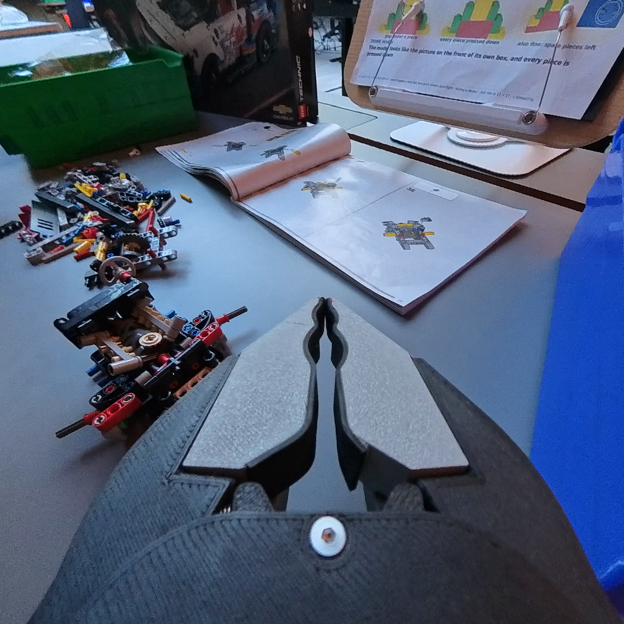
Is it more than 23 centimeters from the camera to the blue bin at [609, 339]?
No

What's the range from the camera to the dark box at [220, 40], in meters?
It's roughly 0.556 meters from the lens.

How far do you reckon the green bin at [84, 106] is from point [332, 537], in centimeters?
That's roughly 65.9 centimeters.

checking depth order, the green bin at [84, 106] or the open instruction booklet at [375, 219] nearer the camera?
Closer: the open instruction booklet

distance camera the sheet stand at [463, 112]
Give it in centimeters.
The sheet stand at [463, 112] sits about 33.5 centimeters away.

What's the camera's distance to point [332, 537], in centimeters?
Around 5.0 centimeters.

